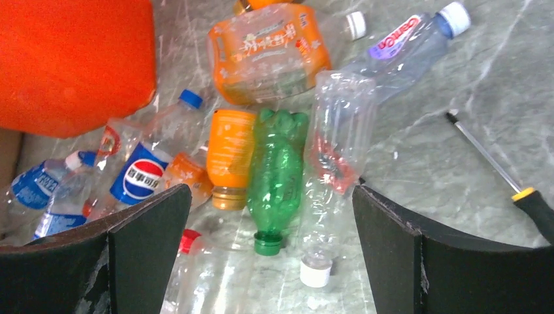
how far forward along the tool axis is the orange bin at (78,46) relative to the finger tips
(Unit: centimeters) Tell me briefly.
Approximately 23.5 cm.
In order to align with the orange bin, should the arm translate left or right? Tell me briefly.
Left for the orange bin.
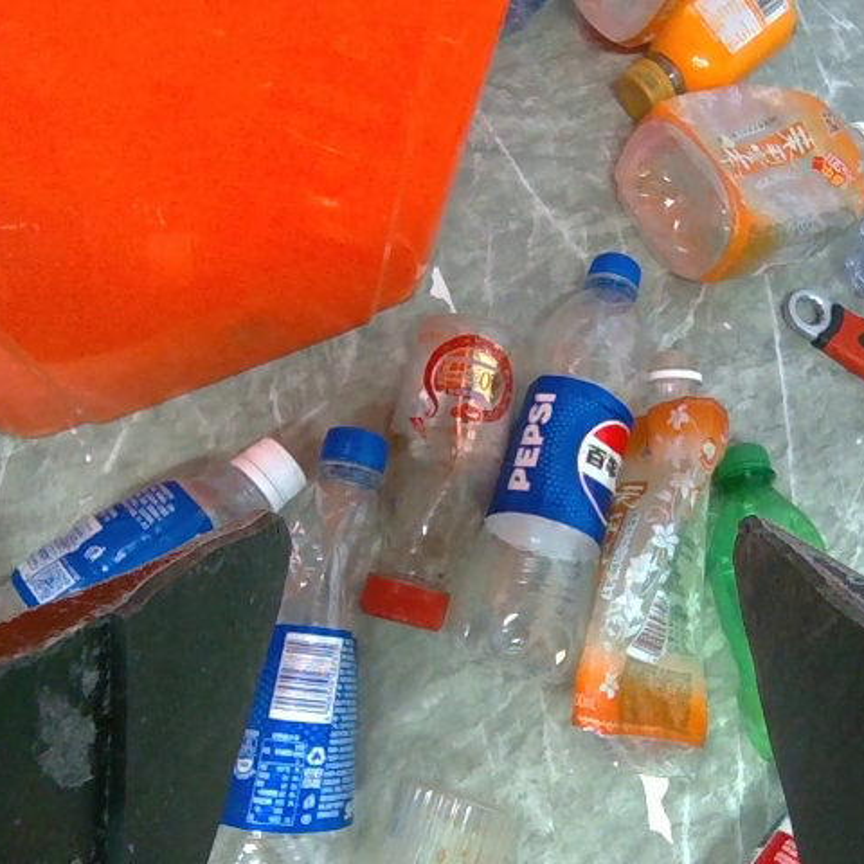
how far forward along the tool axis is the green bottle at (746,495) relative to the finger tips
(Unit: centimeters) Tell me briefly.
Approximately 15.6 cm.
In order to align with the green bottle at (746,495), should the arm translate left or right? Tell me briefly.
Right for the green bottle at (746,495).
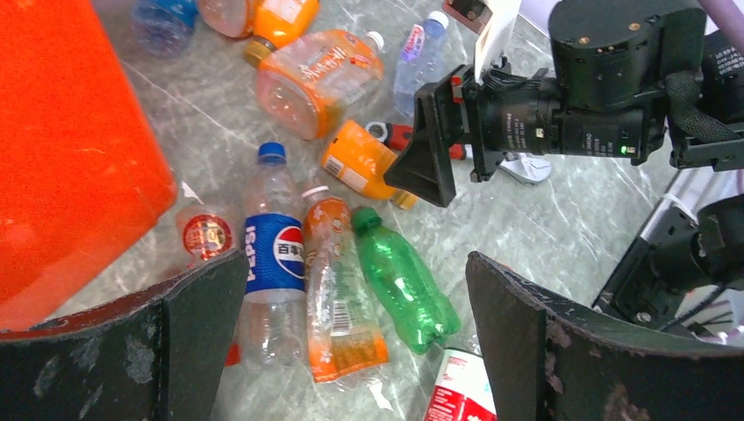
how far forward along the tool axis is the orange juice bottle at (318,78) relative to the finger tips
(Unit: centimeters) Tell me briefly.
Approximately 33.1 cm.
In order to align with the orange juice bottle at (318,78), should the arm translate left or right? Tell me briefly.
Left for the orange juice bottle at (318,78).
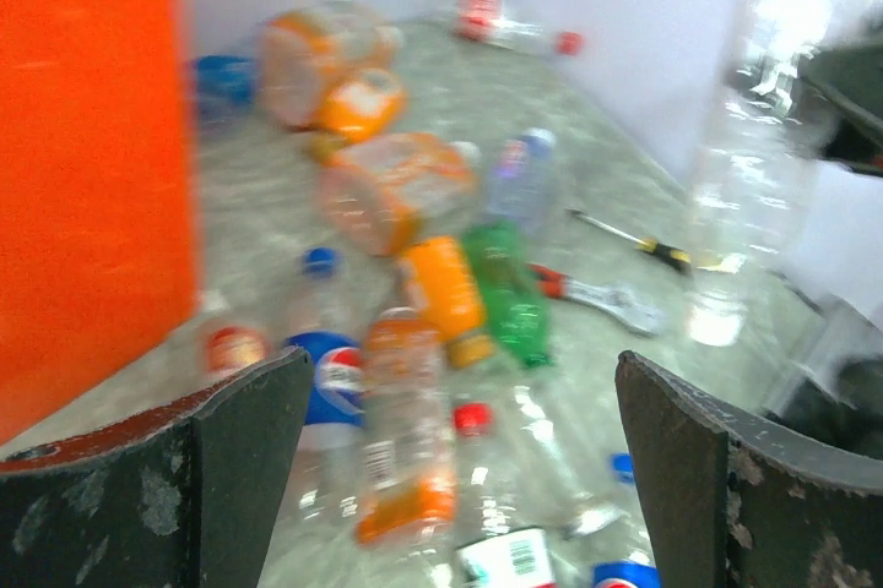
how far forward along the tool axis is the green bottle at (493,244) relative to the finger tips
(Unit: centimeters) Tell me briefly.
Approximately 27.6 cm.
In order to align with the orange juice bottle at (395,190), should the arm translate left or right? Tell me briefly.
Left for the orange juice bottle at (395,190).
